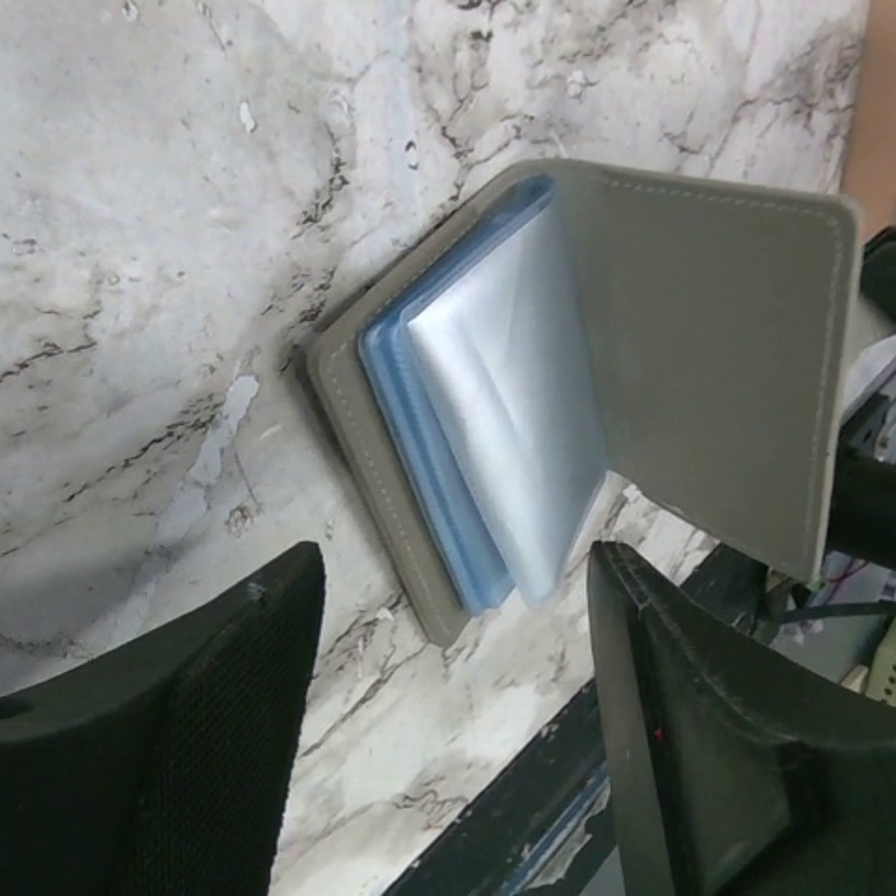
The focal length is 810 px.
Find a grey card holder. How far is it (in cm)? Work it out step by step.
Position in the image: (710, 266)
Endpoints: (334, 430), (843, 339)
Span in the image = √((843 - 334)² + (430 - 339)²) = 517 px
Real span ≈ 10.5 cm
Depth = focal length × real span / span in the image = 810 × 10.5 / 517 = 16.5 cm
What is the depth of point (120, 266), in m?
0.128
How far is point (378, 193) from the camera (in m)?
0.165
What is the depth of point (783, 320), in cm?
16.5
